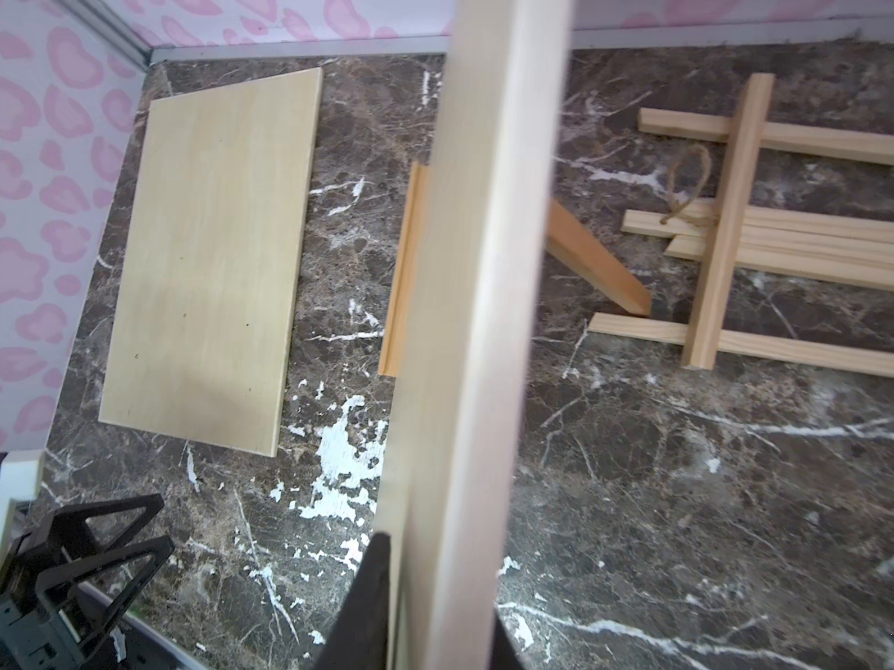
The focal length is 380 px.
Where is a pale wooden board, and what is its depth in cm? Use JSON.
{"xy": [214, 246], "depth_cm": 49.4}
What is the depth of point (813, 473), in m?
0.286
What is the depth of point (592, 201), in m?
0.359
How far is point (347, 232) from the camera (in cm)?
44.2
